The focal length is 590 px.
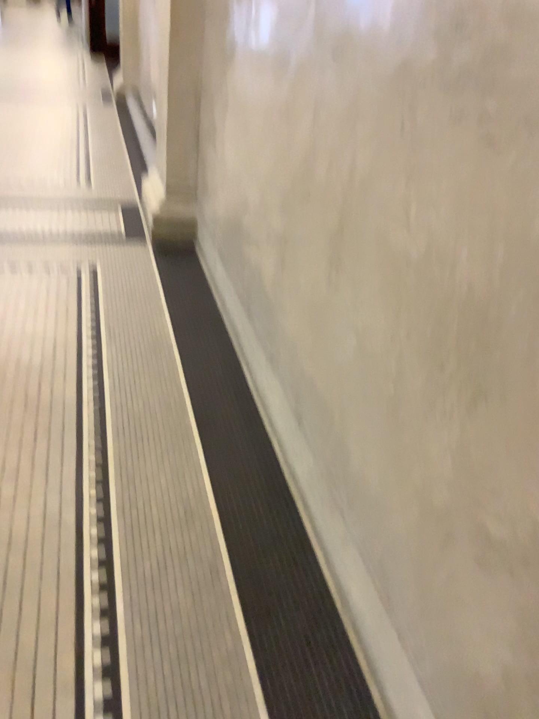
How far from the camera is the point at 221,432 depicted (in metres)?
2.22

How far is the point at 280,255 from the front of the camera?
2014 millimetres

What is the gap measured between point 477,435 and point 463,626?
358 millimetres

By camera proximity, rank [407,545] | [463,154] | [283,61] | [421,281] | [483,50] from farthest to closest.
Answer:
[283,61] > [407,545] > [421,281] > [463,154] > [483,50]

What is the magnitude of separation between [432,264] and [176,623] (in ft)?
3.64

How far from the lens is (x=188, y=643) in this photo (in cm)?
150

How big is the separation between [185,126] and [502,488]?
10.1ft

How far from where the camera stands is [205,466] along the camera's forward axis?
6.74 ft

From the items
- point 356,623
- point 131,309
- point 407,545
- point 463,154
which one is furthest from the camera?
point 131,309

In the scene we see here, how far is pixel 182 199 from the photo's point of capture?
11.7 feet

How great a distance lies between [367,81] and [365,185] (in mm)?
227

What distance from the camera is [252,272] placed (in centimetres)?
236

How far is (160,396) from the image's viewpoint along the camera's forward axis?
2.37 m

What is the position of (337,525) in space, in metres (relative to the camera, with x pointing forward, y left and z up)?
(1.64, -0.18, -0.46)

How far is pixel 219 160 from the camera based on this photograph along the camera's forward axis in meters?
2.90

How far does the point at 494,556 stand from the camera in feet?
3.21

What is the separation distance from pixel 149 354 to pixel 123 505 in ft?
2.97

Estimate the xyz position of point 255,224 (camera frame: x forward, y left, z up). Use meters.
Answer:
(2.30, 0.06, 0.51)

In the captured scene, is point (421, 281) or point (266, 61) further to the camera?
point (266, 61)

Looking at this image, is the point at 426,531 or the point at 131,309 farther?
the point at 131,309

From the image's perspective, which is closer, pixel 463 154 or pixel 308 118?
pixel 463 154

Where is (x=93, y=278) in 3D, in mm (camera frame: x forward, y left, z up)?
(3223, 965, 430)

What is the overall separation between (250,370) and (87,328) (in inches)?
32.8
